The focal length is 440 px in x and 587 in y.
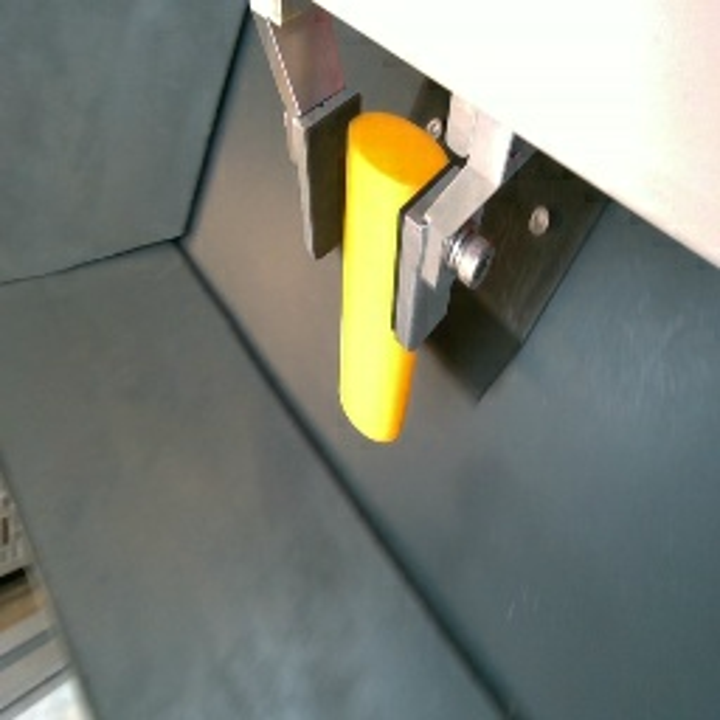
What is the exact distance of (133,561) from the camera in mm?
327

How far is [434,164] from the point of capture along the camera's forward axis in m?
0.12

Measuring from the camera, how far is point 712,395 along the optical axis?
20.7 centimetres

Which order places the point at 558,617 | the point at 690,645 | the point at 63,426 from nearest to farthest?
1. the point at 690,645
2. the point at 558,617
3. the point at 63,426

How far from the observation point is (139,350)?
391mm

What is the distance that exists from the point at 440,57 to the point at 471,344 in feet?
0.60

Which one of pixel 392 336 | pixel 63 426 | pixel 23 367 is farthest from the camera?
pixel 23 367

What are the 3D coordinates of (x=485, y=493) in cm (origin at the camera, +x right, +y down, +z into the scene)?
(8.4, 6.4, 27.7)

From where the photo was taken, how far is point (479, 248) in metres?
0.10

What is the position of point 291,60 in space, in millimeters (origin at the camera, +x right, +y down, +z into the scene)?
(-17, -62, 120)

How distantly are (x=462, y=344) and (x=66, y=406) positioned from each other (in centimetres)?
34.0

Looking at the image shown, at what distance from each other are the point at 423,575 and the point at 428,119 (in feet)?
0.75

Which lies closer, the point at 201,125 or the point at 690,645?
the point at 690,645

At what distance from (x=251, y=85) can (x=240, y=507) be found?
0.834 ft

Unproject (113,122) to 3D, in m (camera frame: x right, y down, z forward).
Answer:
(-0.206, -0.154, 0.376)

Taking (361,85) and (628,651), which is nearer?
(628,651)

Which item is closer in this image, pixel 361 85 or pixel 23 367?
pixel 361 85

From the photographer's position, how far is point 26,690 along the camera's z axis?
0.34m

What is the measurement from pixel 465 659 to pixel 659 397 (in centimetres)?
17.6

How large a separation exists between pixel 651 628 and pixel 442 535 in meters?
0.12

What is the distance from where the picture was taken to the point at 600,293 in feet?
0.75

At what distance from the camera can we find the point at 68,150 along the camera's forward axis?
15.17 inches

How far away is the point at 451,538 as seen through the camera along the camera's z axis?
0.29 metres
